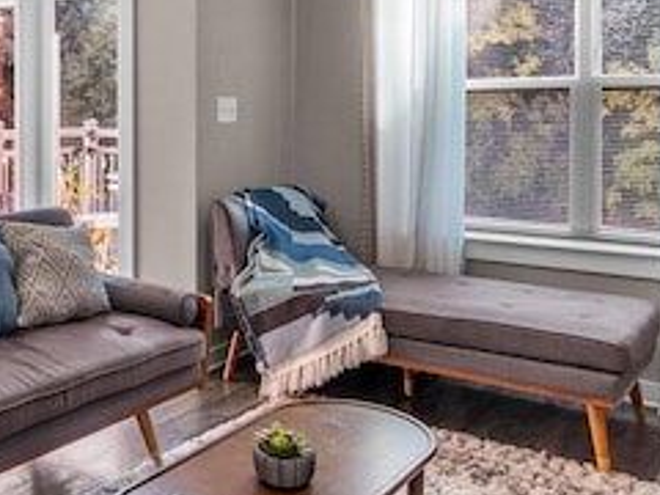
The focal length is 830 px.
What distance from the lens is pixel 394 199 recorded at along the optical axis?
437 cm

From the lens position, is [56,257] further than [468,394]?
No

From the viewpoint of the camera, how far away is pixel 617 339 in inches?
132

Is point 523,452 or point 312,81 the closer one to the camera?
point 523,452

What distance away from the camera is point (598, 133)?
4210 mm

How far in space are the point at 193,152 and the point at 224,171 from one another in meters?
0.26

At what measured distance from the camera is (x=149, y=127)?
406 cm

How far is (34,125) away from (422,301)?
8.16 ft

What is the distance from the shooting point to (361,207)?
4.56 meters

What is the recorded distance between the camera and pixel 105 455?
3065mm

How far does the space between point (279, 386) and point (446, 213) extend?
1.30 meters

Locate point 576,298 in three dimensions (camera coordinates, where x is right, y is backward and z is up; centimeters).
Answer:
(98, -390, -18)

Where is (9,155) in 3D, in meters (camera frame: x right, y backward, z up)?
(-2.02, -4.94, 0.57)

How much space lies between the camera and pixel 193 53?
12.7ft

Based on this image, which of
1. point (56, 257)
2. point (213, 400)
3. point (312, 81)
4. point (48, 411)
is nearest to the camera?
point (48, 411)

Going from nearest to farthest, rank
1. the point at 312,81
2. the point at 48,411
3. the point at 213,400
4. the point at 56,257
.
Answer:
the point at 48,411
the point at 56,257
the point at 213,400
the point at 312,81

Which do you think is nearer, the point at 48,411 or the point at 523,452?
the point at 48,411

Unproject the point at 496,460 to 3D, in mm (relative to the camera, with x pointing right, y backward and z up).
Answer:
(548, -3342, -741)

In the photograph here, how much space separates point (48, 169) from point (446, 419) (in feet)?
8.58

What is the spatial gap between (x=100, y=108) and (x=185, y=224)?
1.06m

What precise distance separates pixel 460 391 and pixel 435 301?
24.1 inches

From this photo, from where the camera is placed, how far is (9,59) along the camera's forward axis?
15.8 feet

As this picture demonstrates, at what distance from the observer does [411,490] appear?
2229 mm
